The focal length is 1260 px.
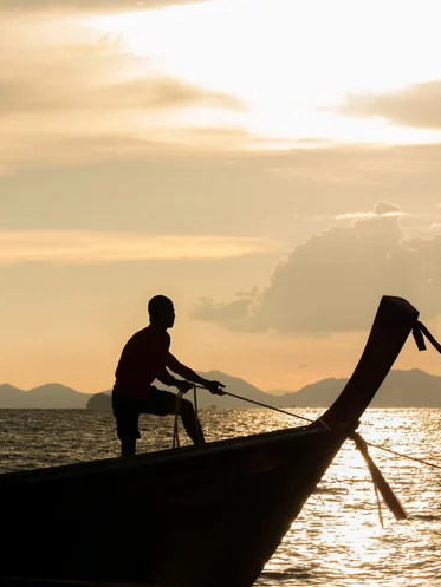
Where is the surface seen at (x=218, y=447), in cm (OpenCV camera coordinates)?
(-3, 184, 1509)

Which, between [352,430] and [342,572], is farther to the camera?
[342,572]

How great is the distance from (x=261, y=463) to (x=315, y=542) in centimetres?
1093

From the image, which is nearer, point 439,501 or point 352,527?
point 352,527

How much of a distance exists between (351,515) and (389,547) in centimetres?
836

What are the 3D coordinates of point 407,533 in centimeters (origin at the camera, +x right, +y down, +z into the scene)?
(423, 544, 2850)

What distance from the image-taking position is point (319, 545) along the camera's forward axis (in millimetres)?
25388

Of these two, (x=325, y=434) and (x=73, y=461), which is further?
(x=73, y=461)

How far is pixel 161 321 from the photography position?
1558 cm

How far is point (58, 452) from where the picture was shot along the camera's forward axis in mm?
73234

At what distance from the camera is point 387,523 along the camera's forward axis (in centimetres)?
3092

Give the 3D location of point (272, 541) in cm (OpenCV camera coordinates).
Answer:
(67, 319, 1619)

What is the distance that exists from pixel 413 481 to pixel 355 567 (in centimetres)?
3235

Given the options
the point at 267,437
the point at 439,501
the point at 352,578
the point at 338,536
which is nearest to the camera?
the point at 267,437

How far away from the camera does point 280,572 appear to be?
2092 centimetres

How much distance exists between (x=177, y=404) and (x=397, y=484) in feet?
120

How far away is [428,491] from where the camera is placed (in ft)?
148

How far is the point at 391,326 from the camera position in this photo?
15.5 meters

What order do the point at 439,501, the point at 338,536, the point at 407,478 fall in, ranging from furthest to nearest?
the point at 407,478, the point at 439,501, the point at 338,536

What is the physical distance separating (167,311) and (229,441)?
5.83ft

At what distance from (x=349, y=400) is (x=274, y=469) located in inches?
50.1

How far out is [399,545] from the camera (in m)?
25.7

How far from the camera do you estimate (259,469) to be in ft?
50.7
